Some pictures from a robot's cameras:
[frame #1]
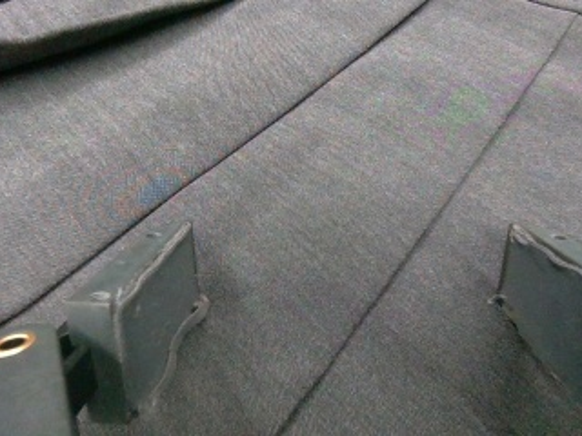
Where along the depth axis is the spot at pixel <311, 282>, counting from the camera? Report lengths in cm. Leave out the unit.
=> 10.4
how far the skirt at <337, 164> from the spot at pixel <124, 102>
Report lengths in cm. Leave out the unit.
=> 7.8
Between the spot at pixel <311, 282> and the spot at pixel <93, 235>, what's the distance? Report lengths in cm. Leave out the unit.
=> 6.0
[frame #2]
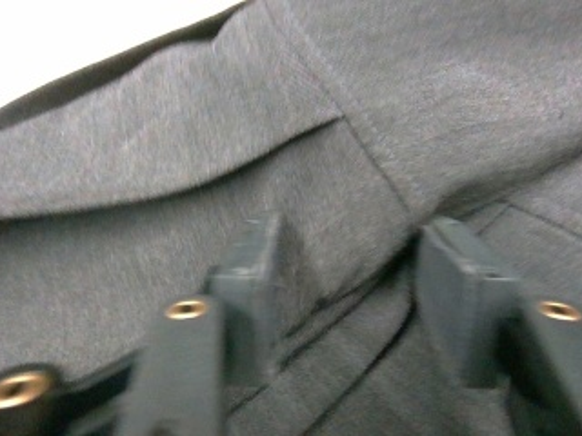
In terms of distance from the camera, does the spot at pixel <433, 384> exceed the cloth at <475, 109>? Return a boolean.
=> False
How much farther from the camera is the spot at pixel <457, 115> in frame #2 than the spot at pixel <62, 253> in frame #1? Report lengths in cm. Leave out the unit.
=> 2.6
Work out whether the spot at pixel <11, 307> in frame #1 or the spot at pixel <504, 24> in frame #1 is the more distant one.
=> spot at pixel <504, 24> in frame #1
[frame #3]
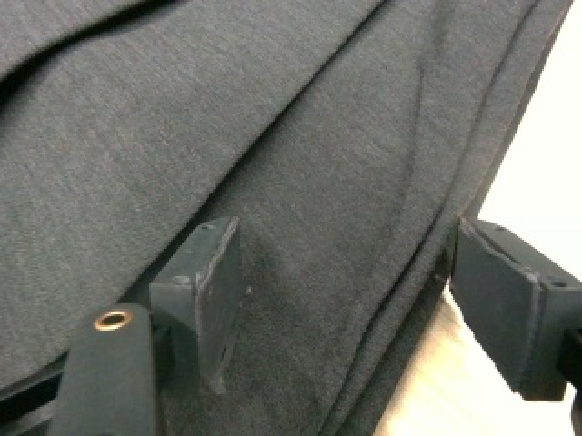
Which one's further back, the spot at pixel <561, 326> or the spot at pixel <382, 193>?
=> spot at pixel <382, 193>
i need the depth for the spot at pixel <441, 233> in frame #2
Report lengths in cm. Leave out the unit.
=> 9.7
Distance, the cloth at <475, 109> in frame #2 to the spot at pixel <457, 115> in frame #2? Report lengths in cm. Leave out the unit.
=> 0.7
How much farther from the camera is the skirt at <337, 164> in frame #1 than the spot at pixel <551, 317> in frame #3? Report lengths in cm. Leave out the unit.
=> 6.1
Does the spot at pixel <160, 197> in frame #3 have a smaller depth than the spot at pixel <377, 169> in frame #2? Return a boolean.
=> True
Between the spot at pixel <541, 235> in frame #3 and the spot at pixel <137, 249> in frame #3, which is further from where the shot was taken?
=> spot at pixel <541, 235> in frame #3
